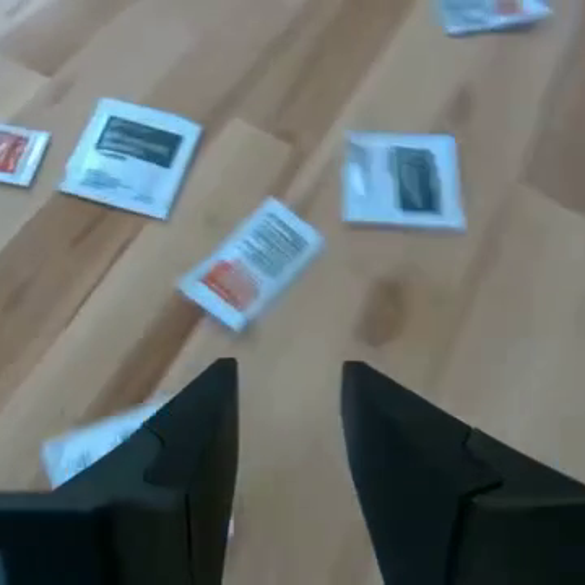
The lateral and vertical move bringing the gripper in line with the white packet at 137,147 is 2.6 inches to the left and 1.4 inches up.
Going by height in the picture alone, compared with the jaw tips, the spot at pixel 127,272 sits higher.
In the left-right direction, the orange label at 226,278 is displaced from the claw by 0.8 inches to the left.
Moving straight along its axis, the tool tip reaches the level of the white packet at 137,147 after 6.6 inches.
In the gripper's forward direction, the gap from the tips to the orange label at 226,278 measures 4.8 inches.
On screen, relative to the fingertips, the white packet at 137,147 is higher.
